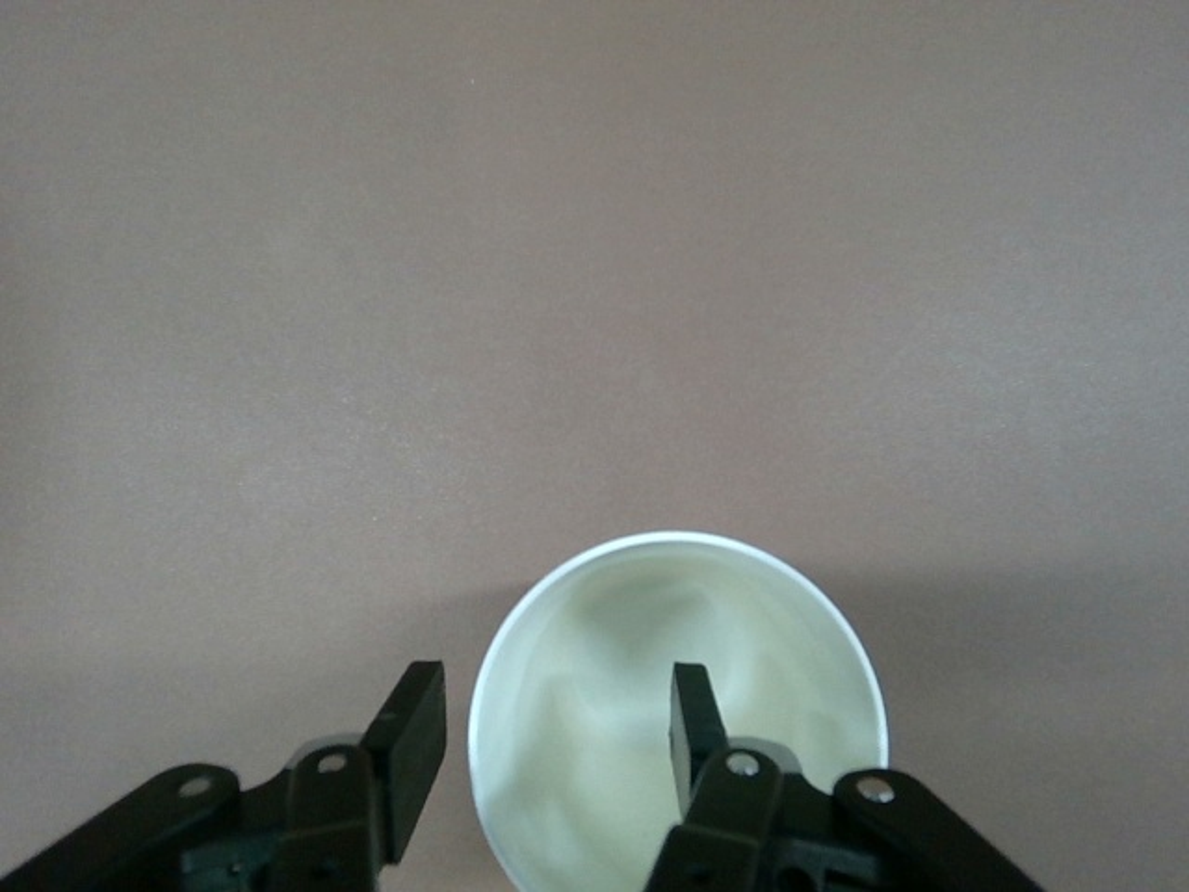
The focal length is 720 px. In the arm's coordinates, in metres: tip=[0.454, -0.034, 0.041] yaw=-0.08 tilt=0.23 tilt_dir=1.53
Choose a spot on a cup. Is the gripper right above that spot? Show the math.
Cup: at (567, 734)
Going straight down, the gripper lands at: (565, 696)
Offset right in the picture ~ 0.001 m
Offset up in the picture ~ -0.010 m
Picture right, in the arm's axes = (cos(yaw), sin(yaw)) = (cos(-0.08), sin(-0.08)) = (0.997, -0.080)
Picture up, in the arm's axes = (-sin(yaw), cos(yaw)) = (0.080, 0.997)
Move = offset right * picture right + offset up * picture up = 0.001 * (0.997, -0.080) + (-0.010) * (0.080, 0.997) = (0.000, -0.010) m
Target = tip + move = (0.454, -0.034) + (0.000, -0.010) = (0.454, -0.044) m
Distance to move = sqrt(0.000**2 + (-0.010)**2) = 0.010 m
Lined up (within 0.02 m)? 0.010 < 0.02, so yes
